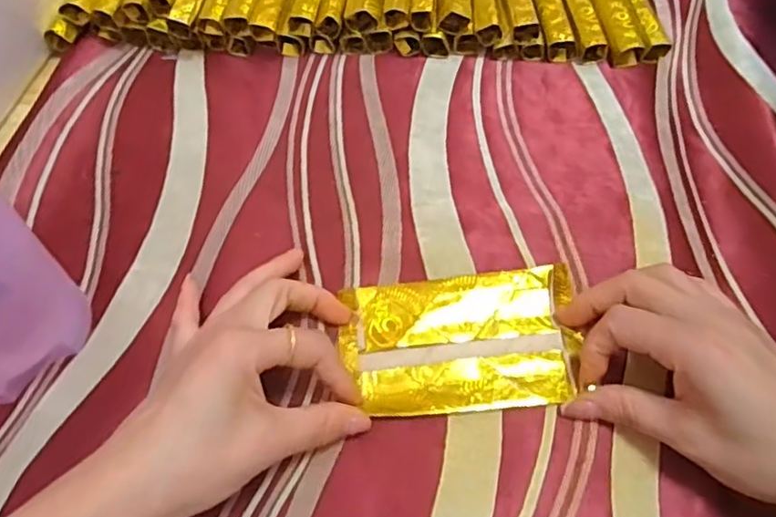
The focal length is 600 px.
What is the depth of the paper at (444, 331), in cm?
32.0
